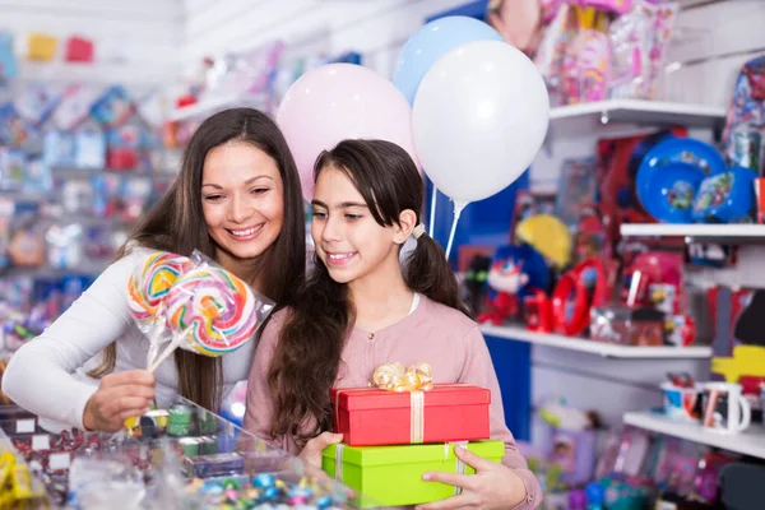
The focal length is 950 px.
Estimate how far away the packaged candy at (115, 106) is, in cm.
665.6
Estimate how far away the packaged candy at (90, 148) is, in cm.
653.1
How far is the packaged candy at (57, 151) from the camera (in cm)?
643.8
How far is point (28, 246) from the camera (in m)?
6.297
